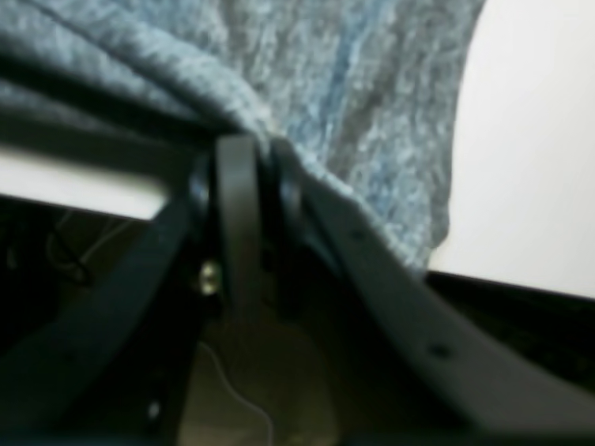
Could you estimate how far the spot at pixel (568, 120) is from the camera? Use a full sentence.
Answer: Measured from the camera, the spot at pixel (568, 120) is 16 cm away.
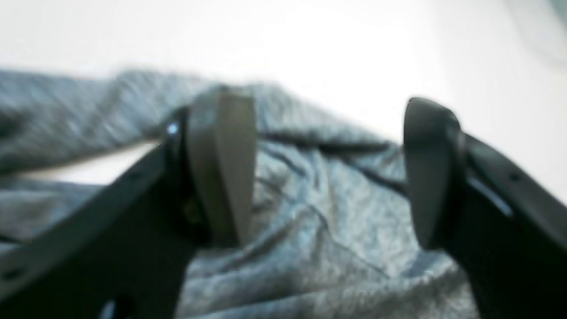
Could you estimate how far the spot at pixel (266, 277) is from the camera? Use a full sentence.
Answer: Measured from the camera, the spot at pixel (266, 277) is 16 cm away.
